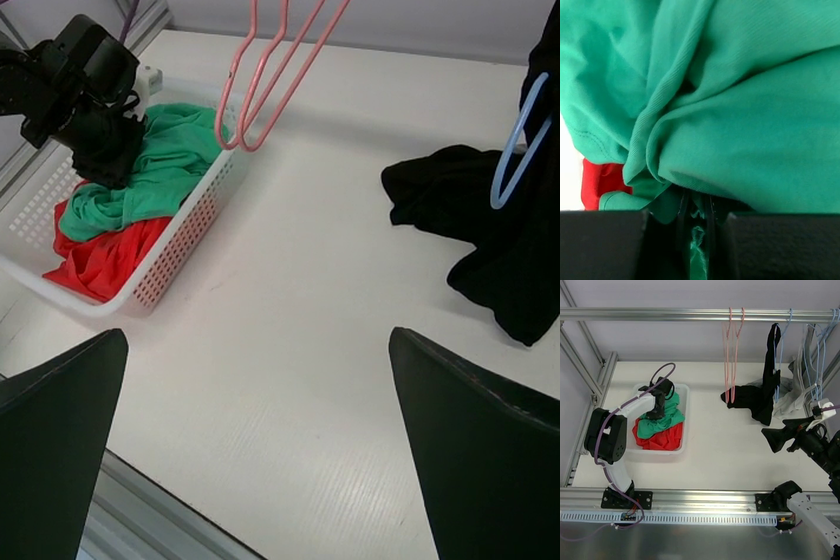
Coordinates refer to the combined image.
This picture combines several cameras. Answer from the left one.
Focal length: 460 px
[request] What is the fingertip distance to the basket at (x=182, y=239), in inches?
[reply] about 17 in
